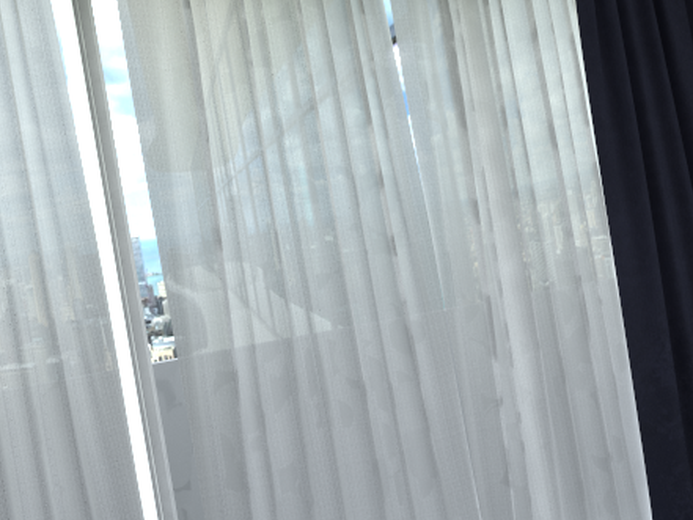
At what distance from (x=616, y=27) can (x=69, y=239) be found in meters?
2.57

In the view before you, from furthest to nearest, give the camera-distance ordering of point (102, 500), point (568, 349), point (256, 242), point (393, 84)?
point (568, 349), point (393, 84), point (256, 242), point (102, 500)

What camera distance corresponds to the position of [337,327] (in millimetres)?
4764

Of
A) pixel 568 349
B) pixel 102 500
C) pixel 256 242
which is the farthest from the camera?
pixel 568 349

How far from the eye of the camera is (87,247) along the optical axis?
432cm

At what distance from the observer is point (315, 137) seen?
4.77 metres

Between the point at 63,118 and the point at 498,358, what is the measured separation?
6.16 ft

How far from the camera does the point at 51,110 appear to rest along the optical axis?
4.31 metres

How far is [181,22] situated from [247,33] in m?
0.26

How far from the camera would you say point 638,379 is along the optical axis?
558cm

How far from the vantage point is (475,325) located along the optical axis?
512 cm

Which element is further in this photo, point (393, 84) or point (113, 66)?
point (393, 84)

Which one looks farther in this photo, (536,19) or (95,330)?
(536,19)

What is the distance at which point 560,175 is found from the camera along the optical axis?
541 centimetres

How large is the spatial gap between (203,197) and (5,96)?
2.28 ft

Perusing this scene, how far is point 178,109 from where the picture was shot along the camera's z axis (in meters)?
4.53

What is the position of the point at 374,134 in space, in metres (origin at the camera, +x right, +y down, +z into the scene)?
(0.10, -0.45, 4.92)

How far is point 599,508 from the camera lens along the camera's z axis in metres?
5.39

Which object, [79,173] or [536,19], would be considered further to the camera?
[536,19]

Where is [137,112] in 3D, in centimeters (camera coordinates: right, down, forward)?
(-67, -47, 443)

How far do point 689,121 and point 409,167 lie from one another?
1548 millimetres

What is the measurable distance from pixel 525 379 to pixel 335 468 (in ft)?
3.14

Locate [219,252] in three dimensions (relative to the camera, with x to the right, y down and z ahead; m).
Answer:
(-0.41, -0.03, 4.47)
